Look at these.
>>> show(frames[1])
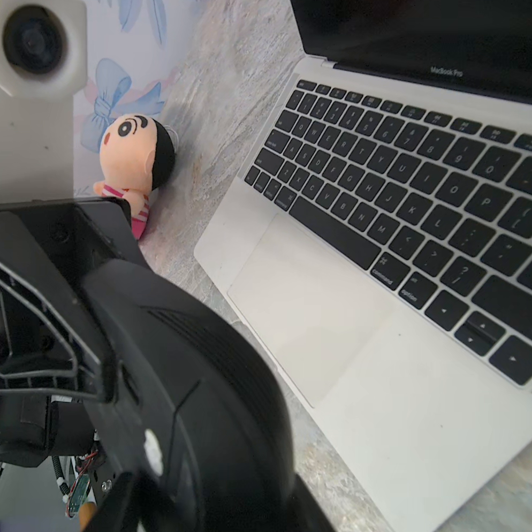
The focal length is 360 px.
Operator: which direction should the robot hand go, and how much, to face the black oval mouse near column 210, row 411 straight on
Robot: Left: 0.1 cm; up: 3.3 cm
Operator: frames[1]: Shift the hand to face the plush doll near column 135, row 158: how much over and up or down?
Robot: Left: 10.7 cm; up: 1.9 cm
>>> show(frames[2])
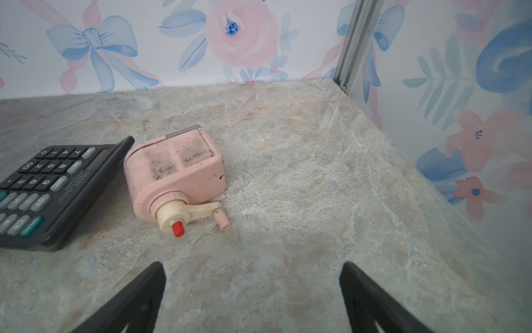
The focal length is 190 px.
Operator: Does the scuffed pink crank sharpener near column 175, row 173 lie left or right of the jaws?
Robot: Left
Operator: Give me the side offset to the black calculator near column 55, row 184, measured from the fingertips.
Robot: Left: 20.7 cm
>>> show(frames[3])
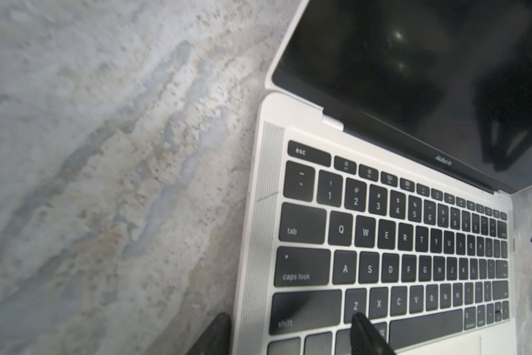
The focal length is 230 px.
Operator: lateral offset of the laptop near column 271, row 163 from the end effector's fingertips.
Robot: Left: 1.0 cm
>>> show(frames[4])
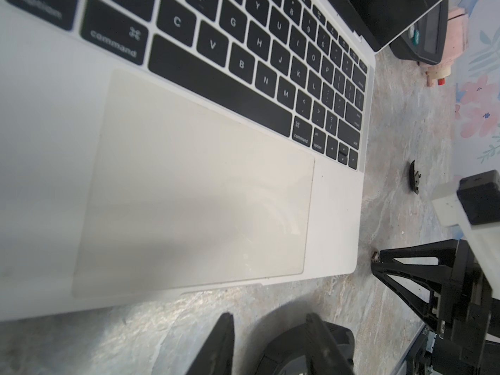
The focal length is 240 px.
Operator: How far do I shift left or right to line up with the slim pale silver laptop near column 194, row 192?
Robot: Left: 4.0 cm
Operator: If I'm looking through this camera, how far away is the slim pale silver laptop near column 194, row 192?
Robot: 12.1 cm
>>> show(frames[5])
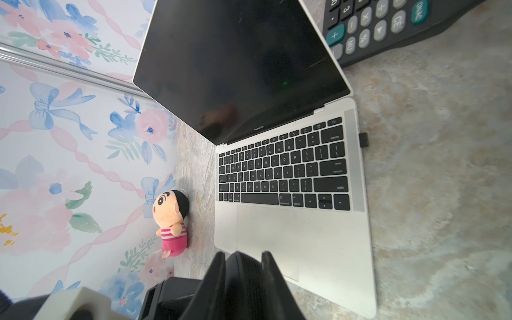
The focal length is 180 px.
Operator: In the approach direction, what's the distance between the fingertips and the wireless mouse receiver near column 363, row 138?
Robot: 12.8 cm
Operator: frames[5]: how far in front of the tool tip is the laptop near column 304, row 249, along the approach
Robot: 10.3 cm
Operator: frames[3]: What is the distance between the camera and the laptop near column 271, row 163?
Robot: 10.3 cm
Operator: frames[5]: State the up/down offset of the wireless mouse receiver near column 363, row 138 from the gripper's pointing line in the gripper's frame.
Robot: Up: 1.8 cm
